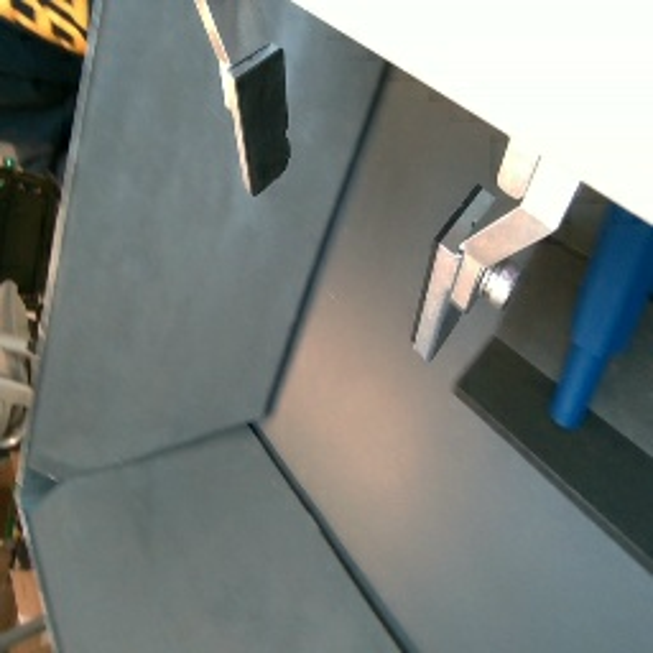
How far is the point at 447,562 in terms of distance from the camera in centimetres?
26.8

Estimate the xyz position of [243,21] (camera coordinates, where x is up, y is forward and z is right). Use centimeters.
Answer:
(7.6, 13.2, -2.5)

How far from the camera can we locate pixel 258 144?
0.505ft

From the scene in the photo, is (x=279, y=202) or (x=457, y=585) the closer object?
(x=457, y=585)

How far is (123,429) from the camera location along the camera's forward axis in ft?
1.248

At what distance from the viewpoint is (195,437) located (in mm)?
381

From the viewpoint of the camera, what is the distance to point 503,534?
0.246 m

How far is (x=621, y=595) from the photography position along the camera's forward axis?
0.686ft

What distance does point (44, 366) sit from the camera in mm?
365

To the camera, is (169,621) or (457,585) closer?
(457,585)

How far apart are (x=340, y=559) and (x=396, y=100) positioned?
27.4 cm

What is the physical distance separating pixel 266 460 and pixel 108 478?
160 millimetres

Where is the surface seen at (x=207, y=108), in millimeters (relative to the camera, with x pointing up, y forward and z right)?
(127, 308, -87)

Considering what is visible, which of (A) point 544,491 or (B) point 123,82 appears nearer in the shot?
(A) point 544,491

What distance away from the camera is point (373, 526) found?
1.003ft

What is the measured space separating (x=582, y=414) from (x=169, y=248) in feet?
1.004

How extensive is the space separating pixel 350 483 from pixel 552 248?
19.2 centimetres

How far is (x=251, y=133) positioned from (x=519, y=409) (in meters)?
0.175

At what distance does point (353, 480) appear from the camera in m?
0.318

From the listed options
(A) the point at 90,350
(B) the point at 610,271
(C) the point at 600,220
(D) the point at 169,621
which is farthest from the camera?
(A) the point at 90,350

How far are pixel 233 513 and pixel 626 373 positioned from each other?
11.63 inches

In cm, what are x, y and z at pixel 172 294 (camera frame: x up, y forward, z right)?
(2.1, 34.7, -12.8)

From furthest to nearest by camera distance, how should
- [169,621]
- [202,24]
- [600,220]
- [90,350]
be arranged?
[90,350] > [169,621] > [202,24] > [600,220]
